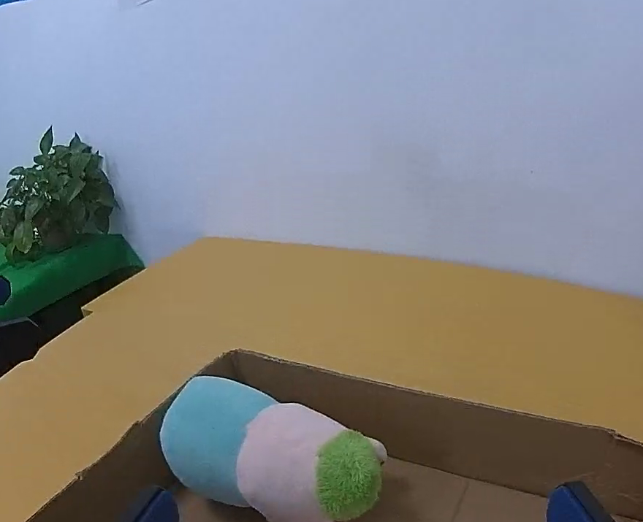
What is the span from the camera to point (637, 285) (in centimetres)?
64.9

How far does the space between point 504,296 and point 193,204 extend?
76.1 centimetres

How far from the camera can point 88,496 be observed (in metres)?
0.293

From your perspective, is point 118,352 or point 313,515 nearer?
point 313,515

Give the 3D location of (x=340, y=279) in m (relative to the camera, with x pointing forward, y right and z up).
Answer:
(0.774, 0.033, -0.031)

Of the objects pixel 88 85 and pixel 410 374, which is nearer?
pixel 410 374

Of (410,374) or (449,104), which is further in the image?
(449,104)

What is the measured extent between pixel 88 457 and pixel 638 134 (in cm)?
88.5

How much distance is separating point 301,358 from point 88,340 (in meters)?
0.373

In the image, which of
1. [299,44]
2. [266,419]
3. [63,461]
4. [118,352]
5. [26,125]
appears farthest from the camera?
[26,125]

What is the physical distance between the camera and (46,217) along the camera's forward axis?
108.8 cm

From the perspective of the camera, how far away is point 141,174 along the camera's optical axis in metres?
1.149

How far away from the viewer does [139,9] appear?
96.3 cm

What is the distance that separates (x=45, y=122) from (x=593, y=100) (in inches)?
61.33

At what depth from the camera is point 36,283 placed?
1.040 m

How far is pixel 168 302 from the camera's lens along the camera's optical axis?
76.0 cm

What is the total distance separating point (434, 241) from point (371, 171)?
0.578 feet

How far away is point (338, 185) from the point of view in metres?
0.882

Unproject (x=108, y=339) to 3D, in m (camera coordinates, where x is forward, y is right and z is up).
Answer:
(0.657, -0.342, -0.111)

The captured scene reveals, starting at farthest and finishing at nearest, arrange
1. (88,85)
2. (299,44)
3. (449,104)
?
(88,85) → (299,44) → (449,104)

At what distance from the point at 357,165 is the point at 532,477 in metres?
0.654

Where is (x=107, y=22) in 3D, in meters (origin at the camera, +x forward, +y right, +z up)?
(1.025, -0.589, 0.689)

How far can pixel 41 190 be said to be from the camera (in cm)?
107.6
